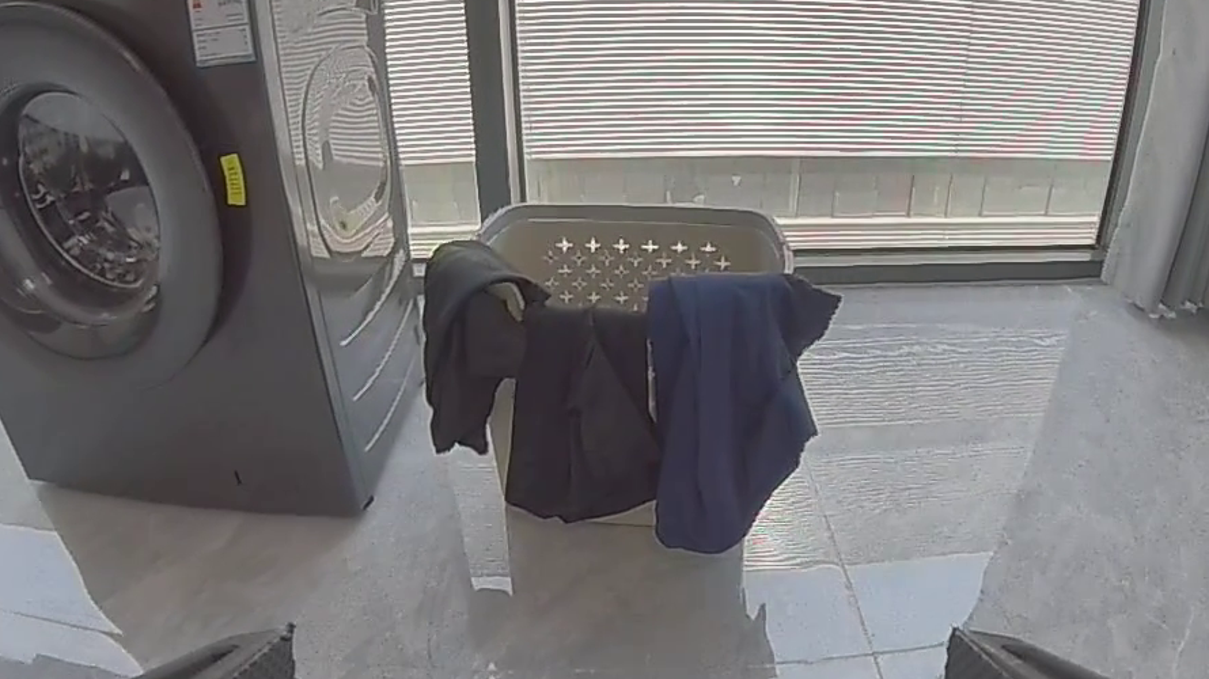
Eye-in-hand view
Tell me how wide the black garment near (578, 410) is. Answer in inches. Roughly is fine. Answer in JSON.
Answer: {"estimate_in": 6}
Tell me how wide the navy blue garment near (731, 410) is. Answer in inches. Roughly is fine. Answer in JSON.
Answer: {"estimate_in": 6}
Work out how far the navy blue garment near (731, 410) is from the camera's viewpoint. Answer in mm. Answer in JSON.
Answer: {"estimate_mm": 712}
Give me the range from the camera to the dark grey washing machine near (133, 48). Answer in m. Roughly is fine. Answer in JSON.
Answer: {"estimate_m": 0.63}
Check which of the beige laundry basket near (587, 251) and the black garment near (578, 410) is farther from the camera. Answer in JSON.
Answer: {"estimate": "beige laundry basket"}
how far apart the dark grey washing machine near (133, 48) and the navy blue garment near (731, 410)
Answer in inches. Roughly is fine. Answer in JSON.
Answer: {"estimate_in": 29}
